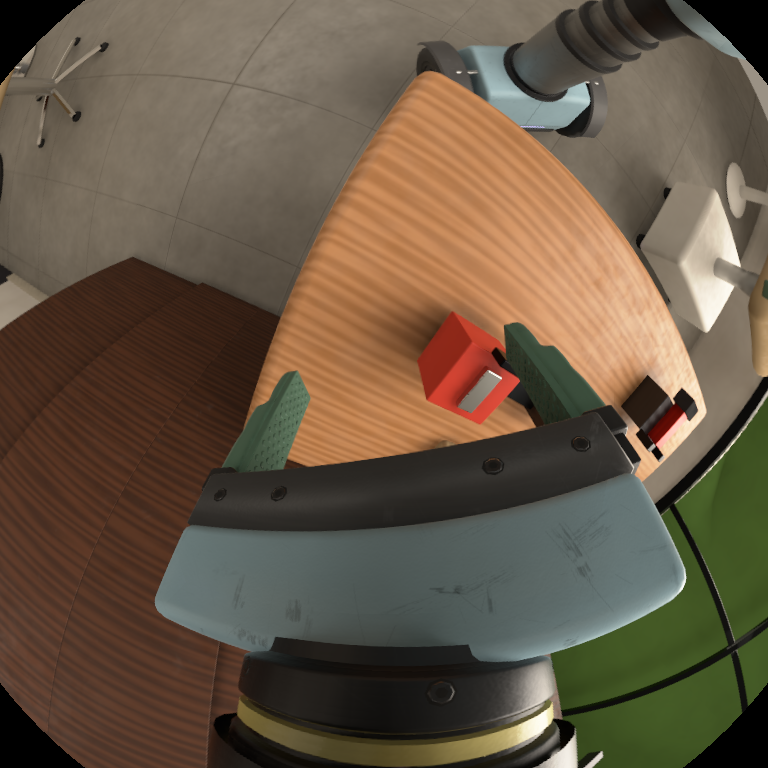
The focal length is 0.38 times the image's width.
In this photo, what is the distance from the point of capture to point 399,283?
37.7 centimetres

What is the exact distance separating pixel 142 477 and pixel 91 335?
0.531 m

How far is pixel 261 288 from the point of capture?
108.4 cm

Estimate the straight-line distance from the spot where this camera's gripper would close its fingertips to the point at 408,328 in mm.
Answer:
273

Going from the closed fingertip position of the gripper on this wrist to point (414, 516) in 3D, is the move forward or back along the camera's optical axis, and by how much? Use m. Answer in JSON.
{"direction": "back", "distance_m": 0.100}

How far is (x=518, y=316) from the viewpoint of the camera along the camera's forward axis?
1.328 feet

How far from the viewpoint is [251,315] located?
1054 mm

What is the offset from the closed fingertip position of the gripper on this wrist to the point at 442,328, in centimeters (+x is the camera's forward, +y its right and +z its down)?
(23.2, 7.0, -6.4)

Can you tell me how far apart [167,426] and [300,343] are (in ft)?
1.364

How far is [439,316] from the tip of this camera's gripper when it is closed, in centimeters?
27.6

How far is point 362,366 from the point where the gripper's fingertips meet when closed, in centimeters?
30.1

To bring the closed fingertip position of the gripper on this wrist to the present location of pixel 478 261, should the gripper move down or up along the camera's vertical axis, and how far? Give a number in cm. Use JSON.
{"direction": "up", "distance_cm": 15.5}

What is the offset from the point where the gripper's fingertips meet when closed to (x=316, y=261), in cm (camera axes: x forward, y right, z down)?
(20.5, -9.8, -15.1)

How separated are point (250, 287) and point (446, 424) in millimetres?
984

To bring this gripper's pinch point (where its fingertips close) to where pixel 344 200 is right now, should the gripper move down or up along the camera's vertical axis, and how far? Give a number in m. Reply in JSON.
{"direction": "up", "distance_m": 0.217}

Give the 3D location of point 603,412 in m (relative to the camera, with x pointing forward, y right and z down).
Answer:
(0.070, 0.065, 0.008)

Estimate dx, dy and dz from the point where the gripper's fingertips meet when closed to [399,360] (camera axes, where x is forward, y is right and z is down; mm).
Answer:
(293, 15, -25)

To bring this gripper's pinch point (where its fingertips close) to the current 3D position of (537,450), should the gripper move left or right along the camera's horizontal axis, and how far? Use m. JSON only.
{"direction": "right", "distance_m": 0.024}

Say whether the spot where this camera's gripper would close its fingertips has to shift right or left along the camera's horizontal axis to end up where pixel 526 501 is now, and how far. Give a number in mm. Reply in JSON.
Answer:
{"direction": "right", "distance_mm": 18}

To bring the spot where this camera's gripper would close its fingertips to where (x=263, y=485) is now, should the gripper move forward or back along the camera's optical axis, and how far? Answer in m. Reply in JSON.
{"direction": "back", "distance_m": 0.083}
